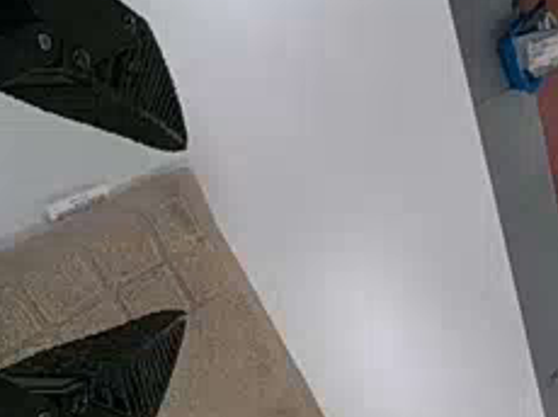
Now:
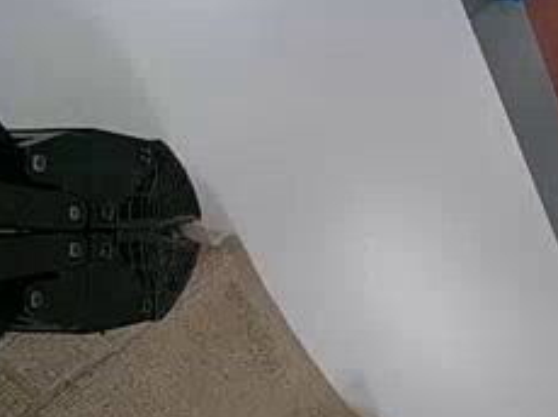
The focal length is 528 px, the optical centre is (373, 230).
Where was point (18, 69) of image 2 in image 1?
[145, 167]
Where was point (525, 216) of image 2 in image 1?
[499, 315]
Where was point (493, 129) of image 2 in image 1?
[484, 239]
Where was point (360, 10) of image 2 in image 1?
[394, 137]
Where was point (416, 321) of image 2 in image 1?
[393, 393]
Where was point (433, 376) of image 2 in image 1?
out of view
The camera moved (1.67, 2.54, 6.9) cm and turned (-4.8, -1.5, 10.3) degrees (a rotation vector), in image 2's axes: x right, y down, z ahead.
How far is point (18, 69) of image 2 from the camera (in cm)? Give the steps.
In image 1: (145, 167)
Lens distortion: too large to triangulate
Depth by eye ~ 18.5 cm
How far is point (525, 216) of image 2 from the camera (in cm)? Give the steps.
In image 1: (499, 315)
Lens distortion: small
Corrected for the turn = (499, 315) rotated by (4.8, 1.5, -10.3) degrees = (522, 246)
Parallax in y = 246 - 216 = 30 px
Pixels from centre = 246 - 230 = 16 px
Depth = (focal length * move down - pixels from centre * move ahead) / parallax = (528 * 2.54 - 16 * 6.9) / 30 = (1341.12 - 110.4) / 30 = 1230.72 / 30 = 41.0 cm
